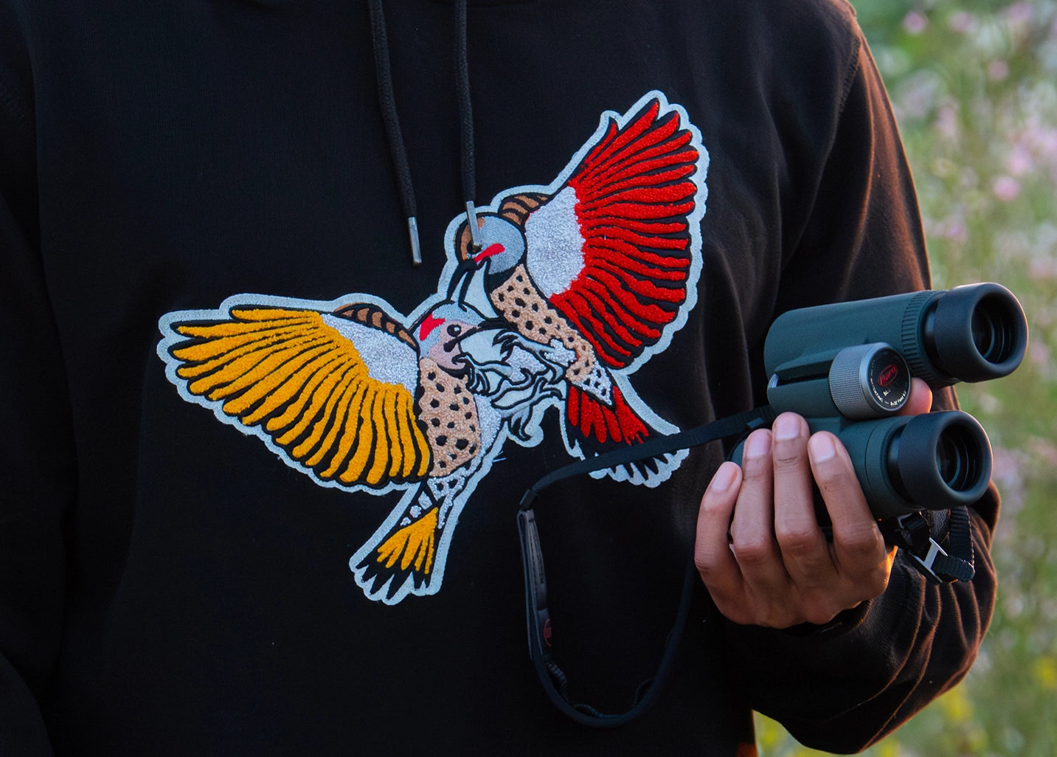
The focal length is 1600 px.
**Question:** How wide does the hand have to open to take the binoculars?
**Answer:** around 0.114m

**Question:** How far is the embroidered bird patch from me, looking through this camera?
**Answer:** around 0.809m

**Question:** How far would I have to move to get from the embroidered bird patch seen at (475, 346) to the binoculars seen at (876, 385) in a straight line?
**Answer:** around 0.199m

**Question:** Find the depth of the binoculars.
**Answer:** around 0.754m

